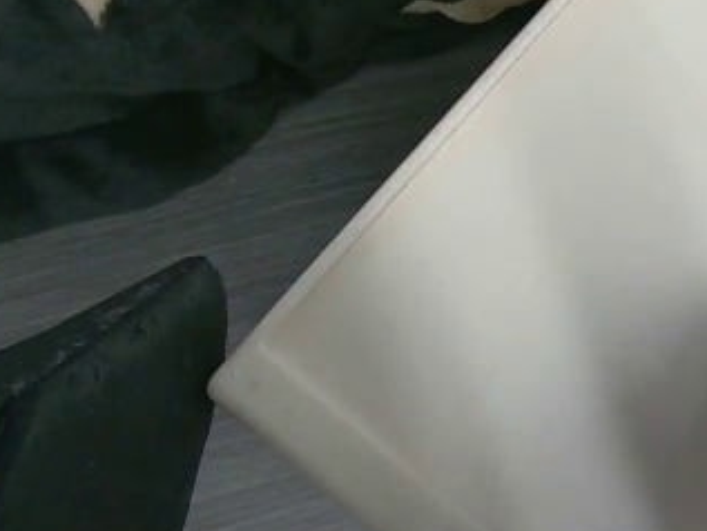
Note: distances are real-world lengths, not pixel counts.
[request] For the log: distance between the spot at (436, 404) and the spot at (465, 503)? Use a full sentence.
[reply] The distance from the spot at (436, 404) to the spot at (465, 503) is 1.4cm.
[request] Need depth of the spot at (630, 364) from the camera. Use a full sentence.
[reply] Along the camera's viewing axis, the spot at (630, 364) is 13.7cm out.
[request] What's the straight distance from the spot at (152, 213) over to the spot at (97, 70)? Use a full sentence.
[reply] The Euclidean distance from the spot at (152, 213) to the spot at (97, 70) measures 8.9cm.
